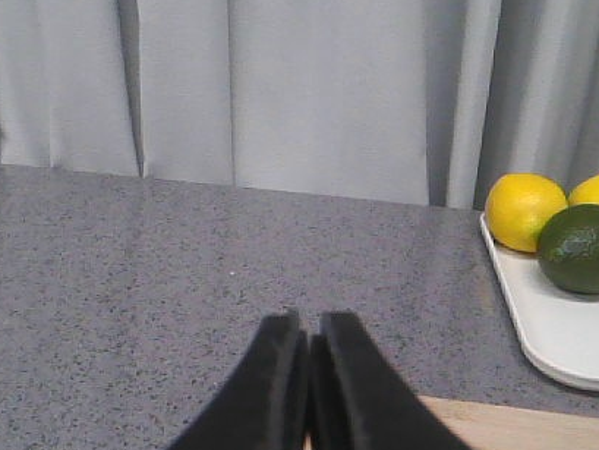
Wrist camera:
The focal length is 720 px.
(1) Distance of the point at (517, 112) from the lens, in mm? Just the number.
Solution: 684
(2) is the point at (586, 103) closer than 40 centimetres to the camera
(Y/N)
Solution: N.
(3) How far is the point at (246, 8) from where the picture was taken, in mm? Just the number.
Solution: 640
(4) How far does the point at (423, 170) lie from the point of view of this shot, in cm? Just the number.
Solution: 68.6
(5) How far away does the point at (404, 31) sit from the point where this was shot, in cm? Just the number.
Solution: 63.4
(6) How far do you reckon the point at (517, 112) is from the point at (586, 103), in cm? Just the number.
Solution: 7.6
